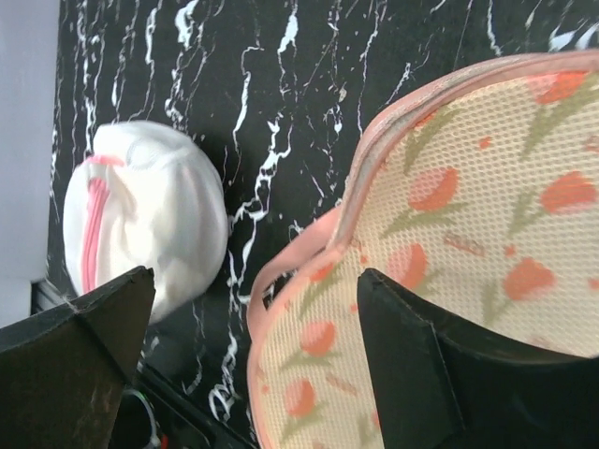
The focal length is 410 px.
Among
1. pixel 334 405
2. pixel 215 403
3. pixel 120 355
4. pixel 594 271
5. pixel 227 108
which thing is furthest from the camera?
pixel 215 403

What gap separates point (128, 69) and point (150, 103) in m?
0.055

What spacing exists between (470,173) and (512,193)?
2.2 centimetres

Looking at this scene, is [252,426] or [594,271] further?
[252,426]

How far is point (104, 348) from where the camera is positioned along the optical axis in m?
0.101

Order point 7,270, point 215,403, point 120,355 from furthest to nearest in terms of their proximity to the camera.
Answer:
point 7,270
point 215,403
point 120,355

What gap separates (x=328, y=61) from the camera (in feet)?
0.948

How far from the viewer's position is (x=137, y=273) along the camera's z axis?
131 mm

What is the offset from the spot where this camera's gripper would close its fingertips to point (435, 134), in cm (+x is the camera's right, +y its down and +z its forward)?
(8.8, -6.6, 6.7)

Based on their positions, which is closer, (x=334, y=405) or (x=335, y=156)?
(x=334, y=405)

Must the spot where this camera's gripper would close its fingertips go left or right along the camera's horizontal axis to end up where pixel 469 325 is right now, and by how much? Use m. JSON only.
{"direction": "right", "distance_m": 0.054}

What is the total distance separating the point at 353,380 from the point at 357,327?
3.6 cm

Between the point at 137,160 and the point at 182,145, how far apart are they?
3.7 centimetres

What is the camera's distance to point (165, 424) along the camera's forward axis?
1.398 ft

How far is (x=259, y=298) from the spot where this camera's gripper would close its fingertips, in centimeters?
17.9

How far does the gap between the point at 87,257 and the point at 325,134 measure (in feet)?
0.623

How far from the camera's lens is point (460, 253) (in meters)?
0.221

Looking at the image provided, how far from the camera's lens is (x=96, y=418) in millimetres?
96

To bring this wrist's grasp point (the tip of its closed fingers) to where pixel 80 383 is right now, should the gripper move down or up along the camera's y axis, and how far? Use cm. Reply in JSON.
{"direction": "down", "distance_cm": 1.7}

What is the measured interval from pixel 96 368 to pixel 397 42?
249 mm

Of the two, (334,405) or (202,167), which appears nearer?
(334,405)

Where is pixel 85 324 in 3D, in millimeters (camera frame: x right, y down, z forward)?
(-50, 23, 91)

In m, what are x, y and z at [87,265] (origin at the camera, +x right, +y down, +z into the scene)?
(-0.150, 0.029, 0.276)

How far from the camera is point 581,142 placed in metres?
0.183

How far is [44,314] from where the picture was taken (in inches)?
3.69

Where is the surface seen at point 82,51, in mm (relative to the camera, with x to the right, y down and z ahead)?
(-264, -210, 476)

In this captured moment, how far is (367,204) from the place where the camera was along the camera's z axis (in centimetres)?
24.1
